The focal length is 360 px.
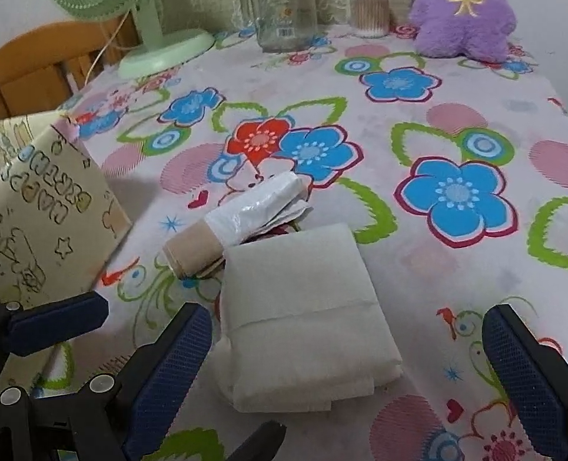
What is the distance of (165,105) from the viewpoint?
39.1cm

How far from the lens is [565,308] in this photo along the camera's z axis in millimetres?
143

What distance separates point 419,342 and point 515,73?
0.354 m

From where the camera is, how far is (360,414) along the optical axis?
5.47 inches

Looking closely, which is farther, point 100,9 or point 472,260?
point 100,9

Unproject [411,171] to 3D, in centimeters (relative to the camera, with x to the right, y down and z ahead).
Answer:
(8.7, -4.0, 23.7)

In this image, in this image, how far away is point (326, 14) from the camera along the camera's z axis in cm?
51.8

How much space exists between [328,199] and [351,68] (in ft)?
0.731

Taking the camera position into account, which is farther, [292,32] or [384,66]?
[292,32]

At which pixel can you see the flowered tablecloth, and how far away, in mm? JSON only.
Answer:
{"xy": [467, 112], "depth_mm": 279}

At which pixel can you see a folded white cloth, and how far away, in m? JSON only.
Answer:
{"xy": [305, 312], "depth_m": 0.151}

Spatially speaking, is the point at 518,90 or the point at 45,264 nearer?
the point at 45,264

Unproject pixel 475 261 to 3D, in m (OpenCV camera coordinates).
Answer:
(0.104, 0.018, 0.178)

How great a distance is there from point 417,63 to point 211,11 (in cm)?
41.7

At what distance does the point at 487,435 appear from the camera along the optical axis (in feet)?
0.384

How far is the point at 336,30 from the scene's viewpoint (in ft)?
1.610

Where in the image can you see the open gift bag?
(26, 218)

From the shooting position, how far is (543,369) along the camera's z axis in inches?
2.64

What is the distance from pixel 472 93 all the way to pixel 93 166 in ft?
1.098

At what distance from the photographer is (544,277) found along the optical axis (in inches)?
6.26
